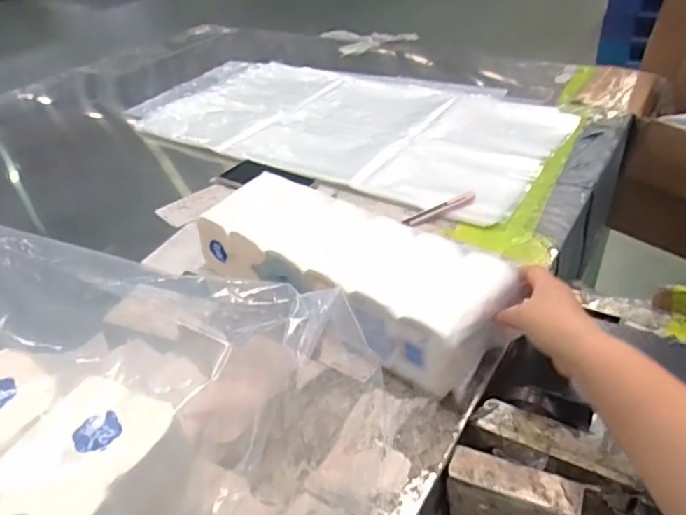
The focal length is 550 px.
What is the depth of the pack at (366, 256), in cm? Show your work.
Endpoints: (231, 194), (504, 344)
Physical span ≈ 36.5 cm
Apparent span = √((504 - 231)² + (344 - 194)²) = 311 px
Depth = focal length × physical span / apparent span = 550 × 36.5 / 311 = 64.5 cm
